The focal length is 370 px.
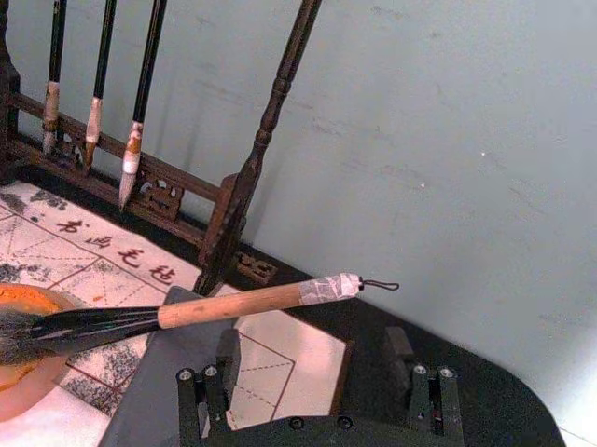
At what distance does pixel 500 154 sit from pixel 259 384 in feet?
1.00

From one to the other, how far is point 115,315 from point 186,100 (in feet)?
0.95

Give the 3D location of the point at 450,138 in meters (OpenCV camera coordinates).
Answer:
(0.152, -0.085, 0.362)

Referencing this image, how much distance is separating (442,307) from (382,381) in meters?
0.14

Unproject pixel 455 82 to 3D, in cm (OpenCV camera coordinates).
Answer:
(15.0, -13.3, 34.3)

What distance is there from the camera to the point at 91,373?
24.5 centimetres

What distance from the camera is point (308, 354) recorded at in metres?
0.33

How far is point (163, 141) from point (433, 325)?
1.306 ft

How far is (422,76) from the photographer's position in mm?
349

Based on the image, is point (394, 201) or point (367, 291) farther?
point (367, 291)

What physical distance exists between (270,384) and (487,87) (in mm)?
325

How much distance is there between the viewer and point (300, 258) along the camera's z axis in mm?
455

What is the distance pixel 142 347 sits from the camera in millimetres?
275

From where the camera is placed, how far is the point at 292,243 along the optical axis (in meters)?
0.45

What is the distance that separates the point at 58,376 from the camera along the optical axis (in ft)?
0.77

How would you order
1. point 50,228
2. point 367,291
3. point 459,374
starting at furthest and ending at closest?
point 367,291 → point 459,374 → point 50,228

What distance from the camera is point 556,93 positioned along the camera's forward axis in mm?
325

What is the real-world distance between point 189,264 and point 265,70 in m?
0.22

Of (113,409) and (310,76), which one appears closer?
(113,409)

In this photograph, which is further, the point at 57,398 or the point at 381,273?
the point at 381,273

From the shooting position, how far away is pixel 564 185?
1.146 feet

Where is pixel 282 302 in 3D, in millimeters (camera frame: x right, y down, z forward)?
(-8, 44, 206)

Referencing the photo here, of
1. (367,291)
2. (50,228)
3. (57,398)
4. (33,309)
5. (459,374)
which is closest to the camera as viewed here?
(57,398)
